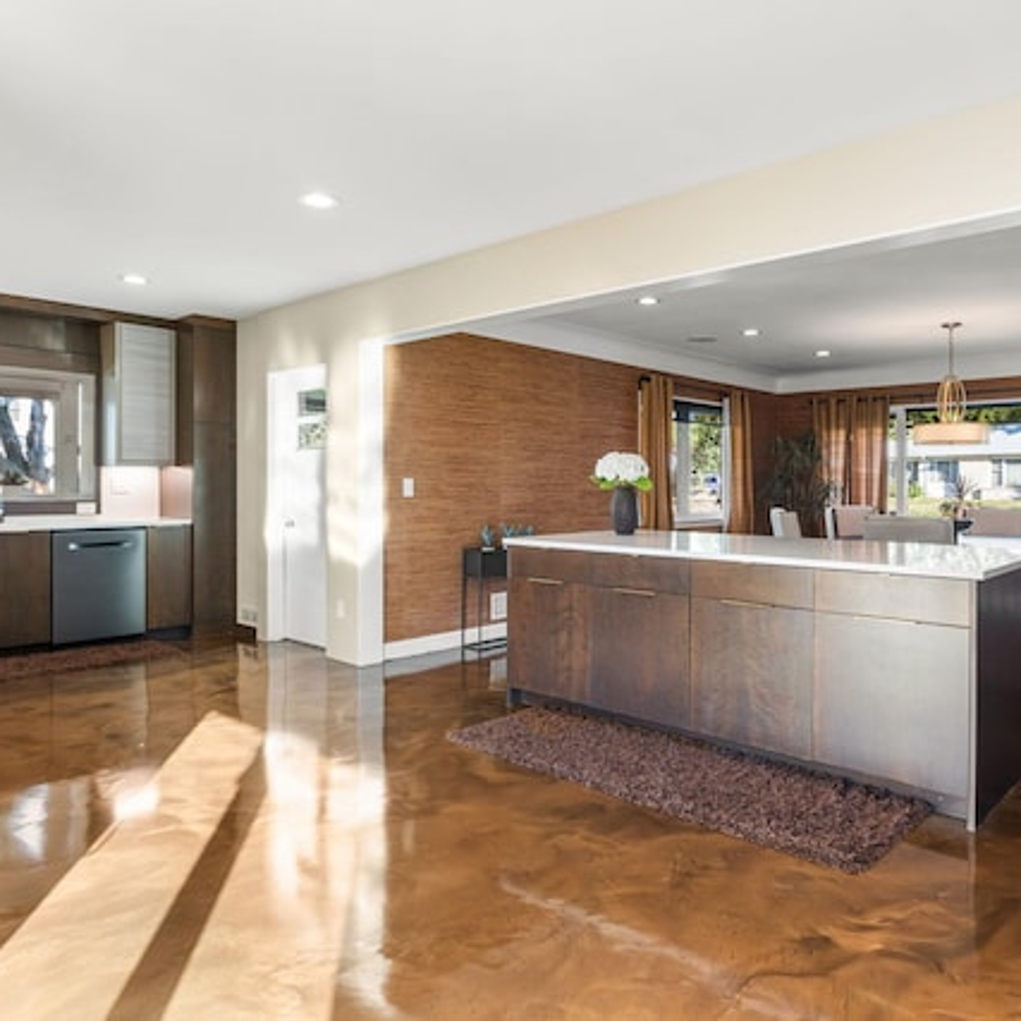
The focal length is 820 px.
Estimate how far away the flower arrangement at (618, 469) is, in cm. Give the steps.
Edge pixels: (592, 471), (650, 472)
True span ≈ 30.4 cm
Span in the image = √((650 - 592)² + (472 - 471)²) = 58 px
Distance from the camera = focal length × true span / span in the image = 820 × 30.4 / 58 = 429.8 cm
